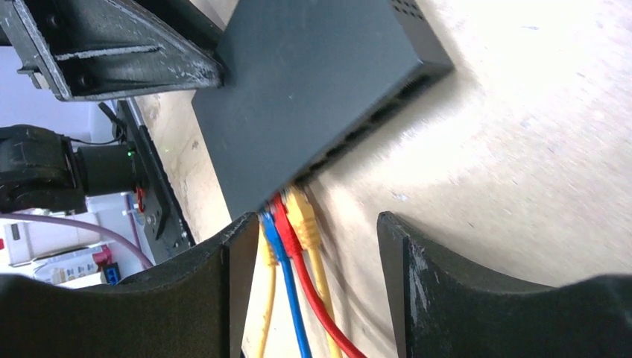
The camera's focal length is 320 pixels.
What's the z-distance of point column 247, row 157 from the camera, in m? 0.187 m
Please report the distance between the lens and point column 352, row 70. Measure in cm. 12.2 cm
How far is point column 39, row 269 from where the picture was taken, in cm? 63.4 cm
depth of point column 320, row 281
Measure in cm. 17.5 cm
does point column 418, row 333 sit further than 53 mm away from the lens yes
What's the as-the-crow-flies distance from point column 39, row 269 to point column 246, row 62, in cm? 73.3 cm
